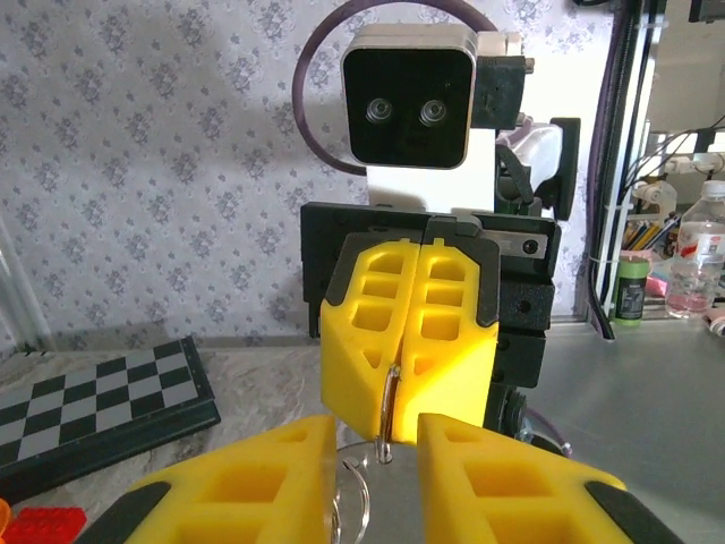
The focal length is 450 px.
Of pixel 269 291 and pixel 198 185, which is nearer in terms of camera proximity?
pixel 198 185

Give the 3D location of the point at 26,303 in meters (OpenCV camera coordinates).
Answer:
(-0.627, 0.056, 0.807)

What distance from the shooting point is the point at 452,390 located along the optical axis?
0.114 m

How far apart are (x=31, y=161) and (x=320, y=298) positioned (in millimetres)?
760

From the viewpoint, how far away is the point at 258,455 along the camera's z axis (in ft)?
0.239

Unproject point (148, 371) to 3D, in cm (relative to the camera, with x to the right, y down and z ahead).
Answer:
(-31.5, 14.1, 63.5)

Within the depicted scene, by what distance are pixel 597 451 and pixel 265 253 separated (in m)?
0.561

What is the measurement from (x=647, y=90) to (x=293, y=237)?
0.554 metres

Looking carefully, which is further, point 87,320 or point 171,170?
point 87,320

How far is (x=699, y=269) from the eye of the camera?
0.703m

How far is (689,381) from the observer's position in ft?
1.990

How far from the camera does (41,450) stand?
0.507m

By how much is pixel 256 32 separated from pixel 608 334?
27.58 inches

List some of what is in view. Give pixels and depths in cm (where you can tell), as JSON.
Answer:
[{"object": "keyring", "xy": [387, 414]}, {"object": "bottle", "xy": [693, 254], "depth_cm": 70.0}]

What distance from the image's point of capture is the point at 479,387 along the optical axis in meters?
0.121

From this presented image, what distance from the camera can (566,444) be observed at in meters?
0.509

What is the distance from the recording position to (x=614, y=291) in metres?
0.721

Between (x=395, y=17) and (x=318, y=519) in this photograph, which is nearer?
(x=318, y=519)
